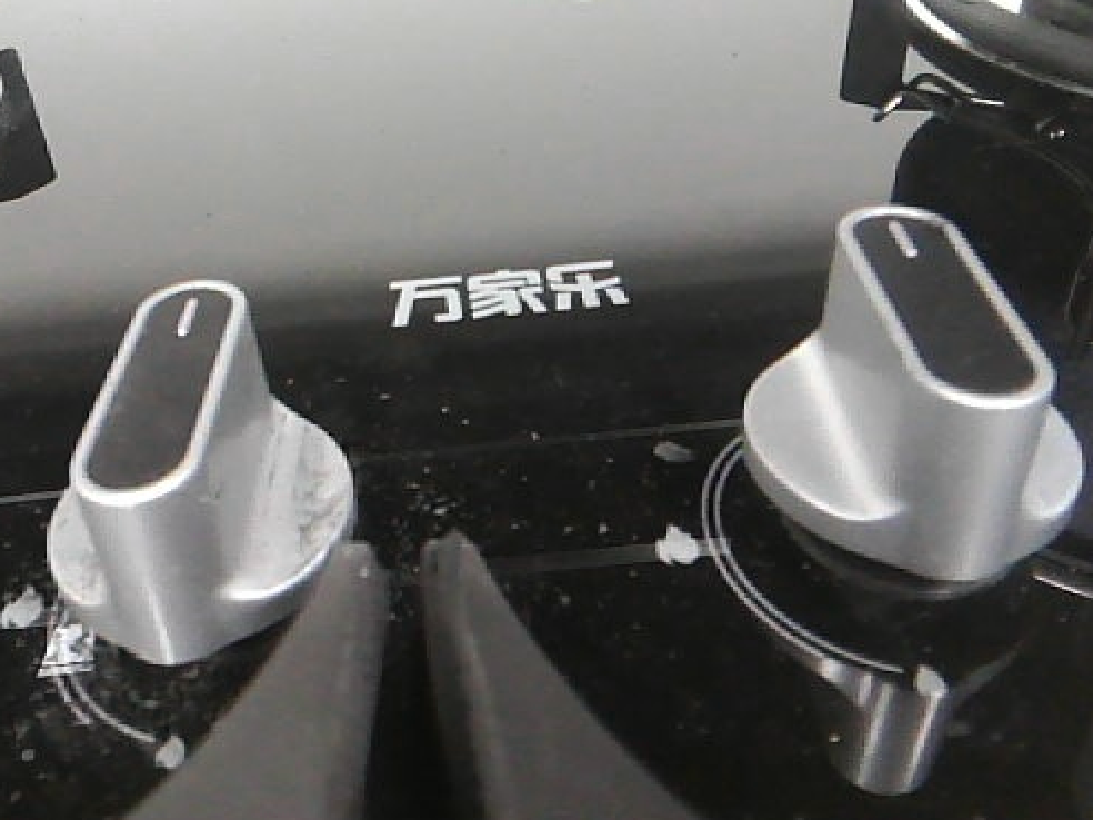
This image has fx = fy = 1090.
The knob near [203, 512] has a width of 3.9 cm.
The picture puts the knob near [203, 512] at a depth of 13.7 cm.
